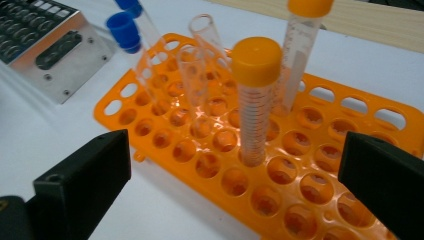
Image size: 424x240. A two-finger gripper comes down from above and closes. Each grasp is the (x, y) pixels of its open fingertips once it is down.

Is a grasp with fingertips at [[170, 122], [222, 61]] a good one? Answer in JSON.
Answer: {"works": true}

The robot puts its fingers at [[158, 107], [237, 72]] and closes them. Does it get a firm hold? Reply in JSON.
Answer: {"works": false, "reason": "blocked"}

